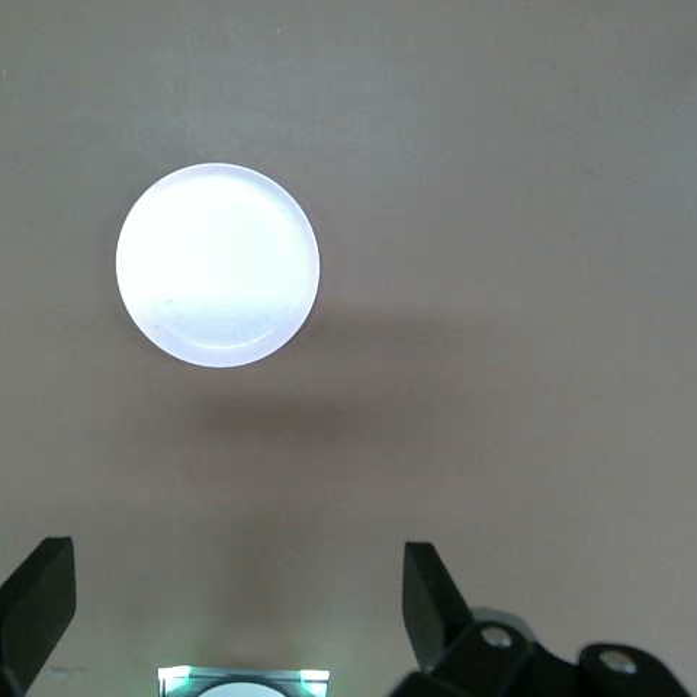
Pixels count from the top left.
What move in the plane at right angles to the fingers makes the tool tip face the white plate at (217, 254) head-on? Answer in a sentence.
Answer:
Slide 0.045 m left and 0.106 m up.
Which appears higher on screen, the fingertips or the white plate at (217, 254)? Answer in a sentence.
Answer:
The white plate at (217, 254) is higher in the photo.
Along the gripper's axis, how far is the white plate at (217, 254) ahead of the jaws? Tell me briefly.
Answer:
Still 0.372 m.
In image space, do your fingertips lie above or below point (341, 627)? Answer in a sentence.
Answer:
In the image, the fingertips are above point (341, 627).
